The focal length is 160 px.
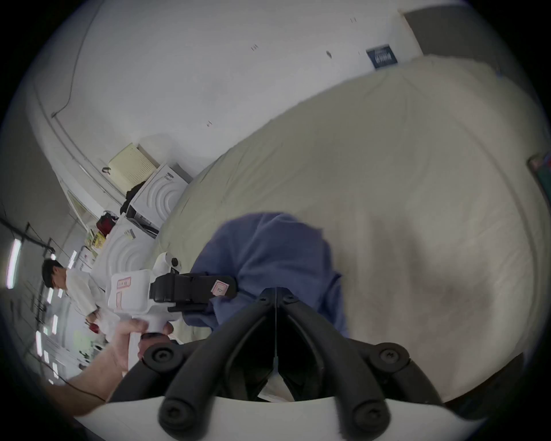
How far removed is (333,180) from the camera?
23.7 cm

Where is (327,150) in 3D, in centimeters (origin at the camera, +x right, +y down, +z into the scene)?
(10.3, -14.0, 29.4)

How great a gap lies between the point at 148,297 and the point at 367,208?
305 mm

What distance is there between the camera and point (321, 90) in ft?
2.533

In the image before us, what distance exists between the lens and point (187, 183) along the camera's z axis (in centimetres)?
144.0

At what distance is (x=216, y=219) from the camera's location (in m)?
0.419

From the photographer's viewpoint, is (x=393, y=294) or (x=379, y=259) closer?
(x=393, y=294)

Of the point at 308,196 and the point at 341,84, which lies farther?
the point at 341,84

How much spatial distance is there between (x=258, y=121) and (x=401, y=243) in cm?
117.2

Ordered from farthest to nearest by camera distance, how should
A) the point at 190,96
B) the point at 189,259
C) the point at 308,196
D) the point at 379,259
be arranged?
the point at 190,96 → the point at 189,259 → the point at 308,196 → the point at 379,259

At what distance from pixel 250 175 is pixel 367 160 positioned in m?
0.315

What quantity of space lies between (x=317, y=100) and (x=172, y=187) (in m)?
1.361

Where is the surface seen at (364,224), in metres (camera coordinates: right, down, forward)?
(0.101, 0.004, 0.168)

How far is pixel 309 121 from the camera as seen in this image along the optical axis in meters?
0.455

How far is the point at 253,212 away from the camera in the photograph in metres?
0.321

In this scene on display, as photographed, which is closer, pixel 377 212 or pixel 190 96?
pixel 377 212

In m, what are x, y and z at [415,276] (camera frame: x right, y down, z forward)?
(0.125, 0.051, 0.105)

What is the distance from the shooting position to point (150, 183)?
3.649ft

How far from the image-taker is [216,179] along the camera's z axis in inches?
27.50

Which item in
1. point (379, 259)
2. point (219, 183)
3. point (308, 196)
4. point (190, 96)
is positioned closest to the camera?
point (379, 259)

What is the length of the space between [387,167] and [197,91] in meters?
1.305

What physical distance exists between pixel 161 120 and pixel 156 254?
3.898 feet

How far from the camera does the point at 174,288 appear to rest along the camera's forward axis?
0.163 meters
